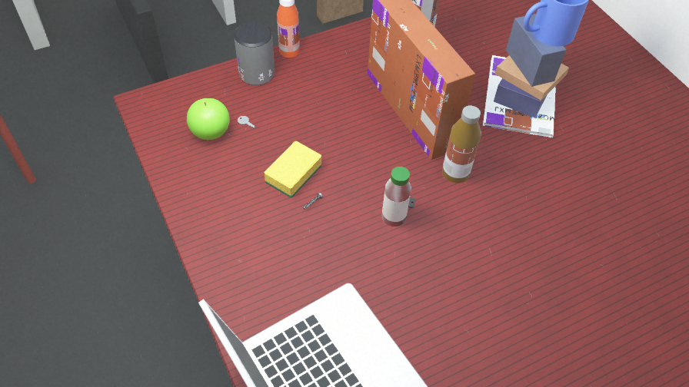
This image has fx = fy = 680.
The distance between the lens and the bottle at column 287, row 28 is 1.4 m.
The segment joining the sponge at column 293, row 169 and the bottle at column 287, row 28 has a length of 0.3 m.
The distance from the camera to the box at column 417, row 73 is 1.2 m.
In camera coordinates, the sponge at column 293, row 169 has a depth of 1.2 m.
